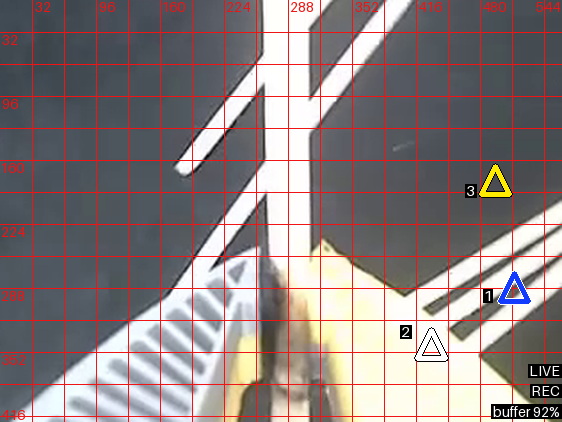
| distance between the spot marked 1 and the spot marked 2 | 21.3 cm |
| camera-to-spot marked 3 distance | 30.7 cm |
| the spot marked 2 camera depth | 10.9 cm |
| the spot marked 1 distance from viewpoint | 31.0 cm |
